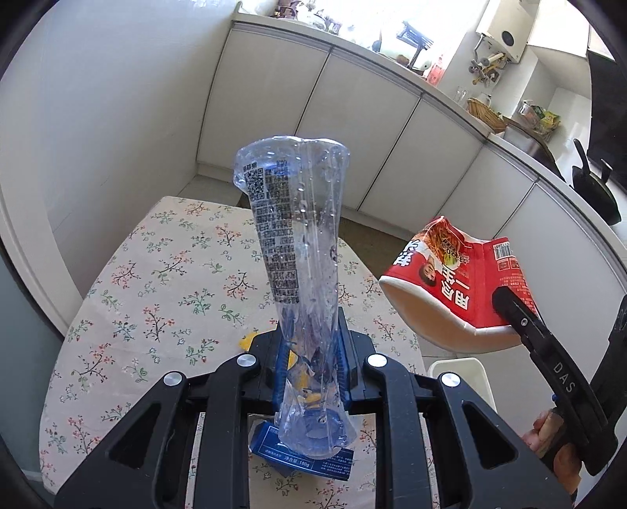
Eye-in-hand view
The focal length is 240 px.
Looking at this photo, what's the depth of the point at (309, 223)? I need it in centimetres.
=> It's roughly 8.4 centimetres from the lens.
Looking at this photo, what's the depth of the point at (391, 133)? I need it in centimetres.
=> Looks like 88.0 centimetres.
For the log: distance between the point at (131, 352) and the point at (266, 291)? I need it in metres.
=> I get 0.245 metres.
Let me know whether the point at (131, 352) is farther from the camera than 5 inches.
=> yes
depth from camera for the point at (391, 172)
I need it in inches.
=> Estimated at 39.6 inches.
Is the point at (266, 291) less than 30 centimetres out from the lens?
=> no
